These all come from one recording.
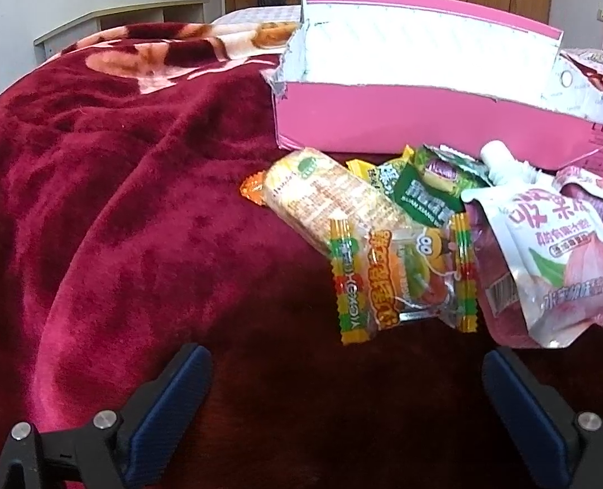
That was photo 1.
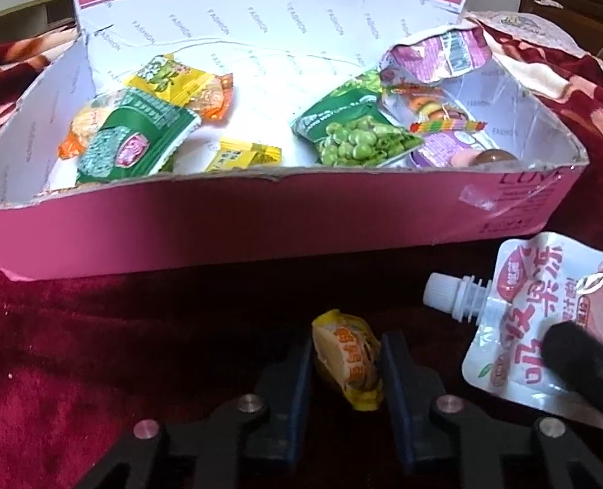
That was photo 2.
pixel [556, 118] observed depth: 14 centimetres
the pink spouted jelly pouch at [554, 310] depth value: 10 centimetres
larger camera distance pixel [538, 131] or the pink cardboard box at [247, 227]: pixel [538, 131]
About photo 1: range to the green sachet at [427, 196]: 15 centimetres
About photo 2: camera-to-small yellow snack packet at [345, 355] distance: 10 centimetres
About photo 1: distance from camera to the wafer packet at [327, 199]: 17 centimetres
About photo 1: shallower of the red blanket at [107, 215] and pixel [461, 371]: pixel [461, 371]
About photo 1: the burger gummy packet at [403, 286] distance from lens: 13 centimetres
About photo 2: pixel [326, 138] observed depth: 13 centimetres
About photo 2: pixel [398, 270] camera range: 14 centimetres
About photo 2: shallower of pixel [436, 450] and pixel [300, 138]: pixel [436, 450]
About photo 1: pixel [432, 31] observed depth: 27 centimetres
